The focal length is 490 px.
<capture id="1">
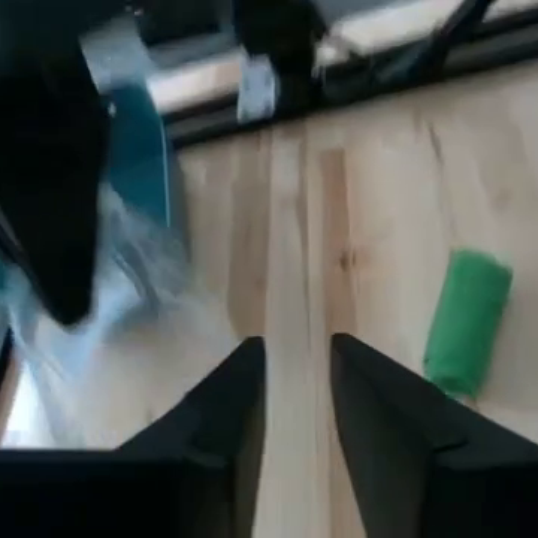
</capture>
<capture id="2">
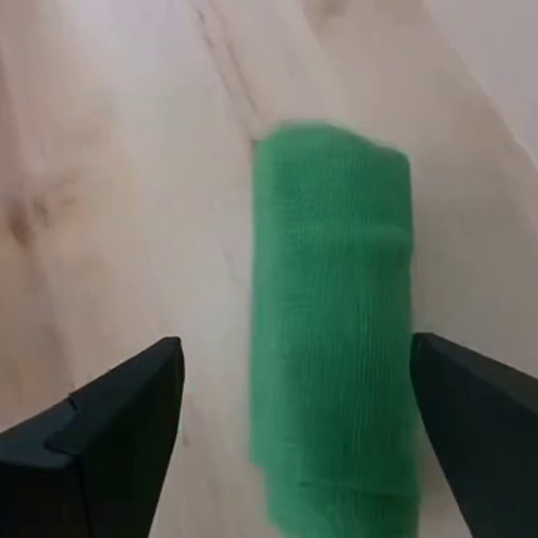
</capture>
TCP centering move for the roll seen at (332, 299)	Right by 0.4 inches and up by 0.2 inches.
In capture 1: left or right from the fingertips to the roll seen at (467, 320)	Right.
